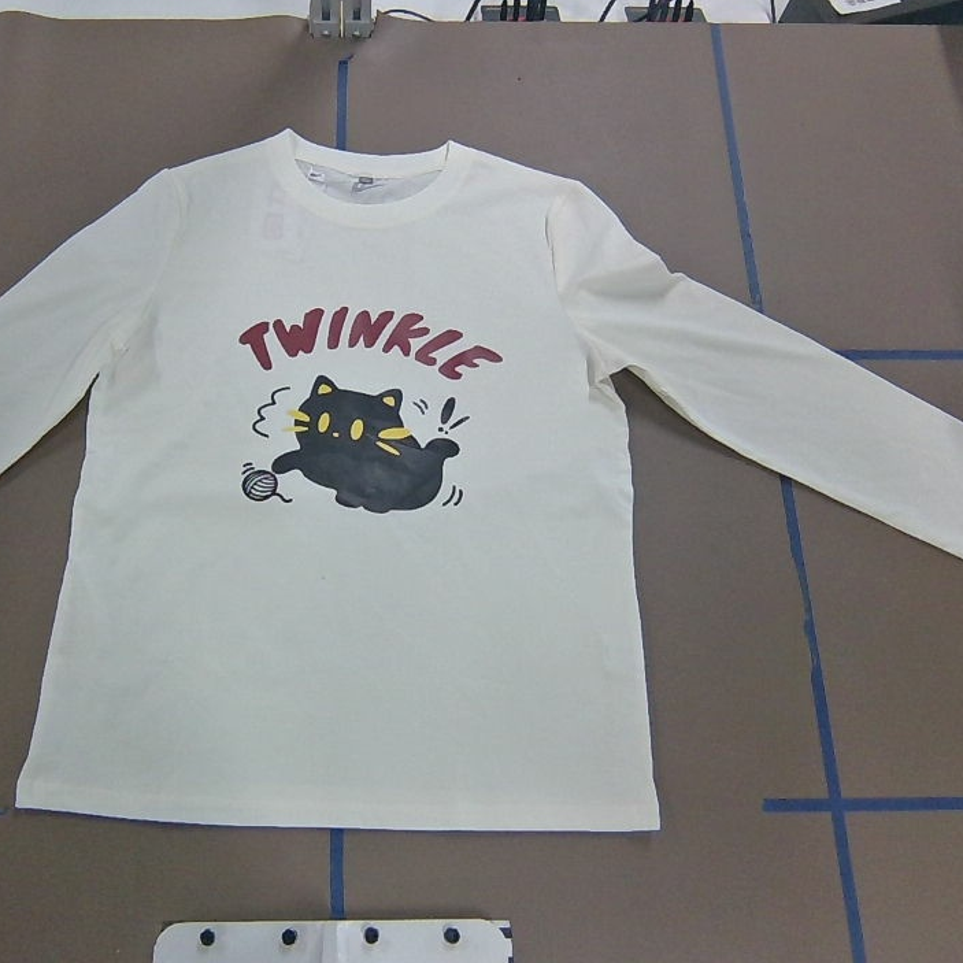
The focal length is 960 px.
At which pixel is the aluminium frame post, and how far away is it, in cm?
(340, 7), 98.9 cm
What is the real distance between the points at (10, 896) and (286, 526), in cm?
35.8
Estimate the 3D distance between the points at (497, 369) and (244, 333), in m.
0.240
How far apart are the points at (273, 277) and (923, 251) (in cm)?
63.9
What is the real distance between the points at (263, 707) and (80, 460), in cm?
27.6
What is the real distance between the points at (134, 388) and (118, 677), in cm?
26.5
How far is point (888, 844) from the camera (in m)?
0.755
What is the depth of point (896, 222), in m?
0.958
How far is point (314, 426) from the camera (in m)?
0.871
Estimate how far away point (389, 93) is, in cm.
101.6
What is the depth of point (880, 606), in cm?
82.1
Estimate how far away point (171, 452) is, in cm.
85.9
